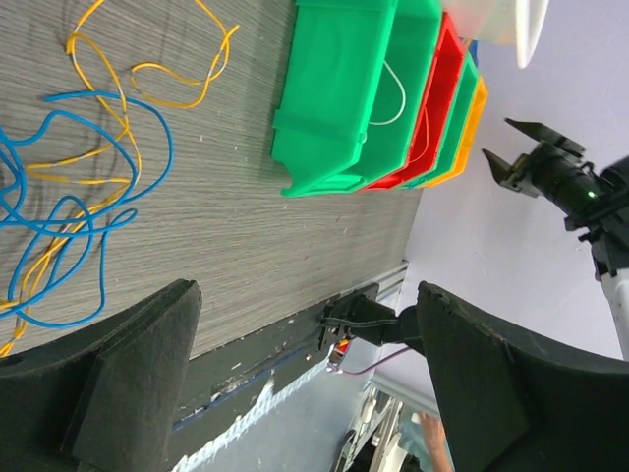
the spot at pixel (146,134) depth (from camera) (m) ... 0.213
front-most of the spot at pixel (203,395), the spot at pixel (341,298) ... spot at pixel (203,395)
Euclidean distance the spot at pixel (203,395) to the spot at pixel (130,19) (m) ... 0.292
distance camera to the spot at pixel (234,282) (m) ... 0.328
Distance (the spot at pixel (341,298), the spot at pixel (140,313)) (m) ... 0.477
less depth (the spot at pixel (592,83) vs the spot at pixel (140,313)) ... spot at pixel (140,313)
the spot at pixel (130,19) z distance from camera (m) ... 0.186
